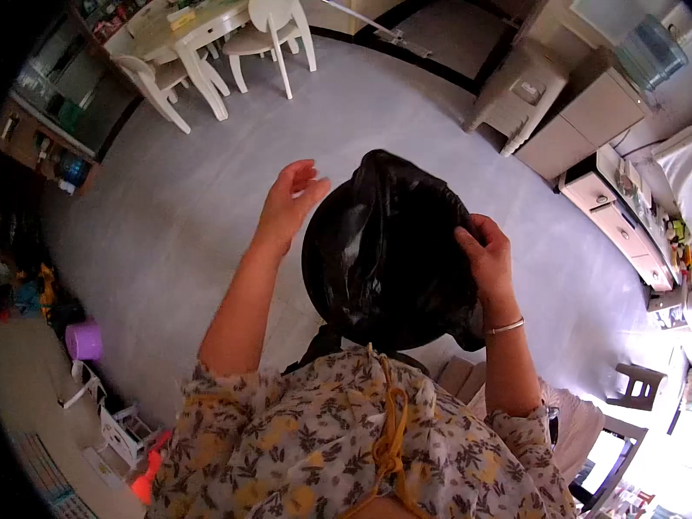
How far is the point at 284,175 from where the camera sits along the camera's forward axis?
13.01 inches

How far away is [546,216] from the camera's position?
129.4cm

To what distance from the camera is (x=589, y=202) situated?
3.857ft

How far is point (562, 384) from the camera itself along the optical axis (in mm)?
1213

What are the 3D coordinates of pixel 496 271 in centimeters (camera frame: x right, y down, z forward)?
(18.2, 1.4, 28.7)

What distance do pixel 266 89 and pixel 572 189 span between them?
2.132 meters

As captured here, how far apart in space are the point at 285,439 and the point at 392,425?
0.091 meters

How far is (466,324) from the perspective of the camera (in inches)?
12.63

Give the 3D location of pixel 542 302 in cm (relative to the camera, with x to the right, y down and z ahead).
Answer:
(115.9, 25.1, 124.4)

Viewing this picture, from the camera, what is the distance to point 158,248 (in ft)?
4.331

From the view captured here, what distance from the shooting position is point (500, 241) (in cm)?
31.3

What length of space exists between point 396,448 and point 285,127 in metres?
1.645

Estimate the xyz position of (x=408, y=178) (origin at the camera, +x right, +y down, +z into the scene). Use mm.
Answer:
(80, -107, 331)

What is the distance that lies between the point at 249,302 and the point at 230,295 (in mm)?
26

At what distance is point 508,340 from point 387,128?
1.501 m

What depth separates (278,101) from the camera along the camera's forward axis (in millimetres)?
1473

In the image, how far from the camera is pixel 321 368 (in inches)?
13.02
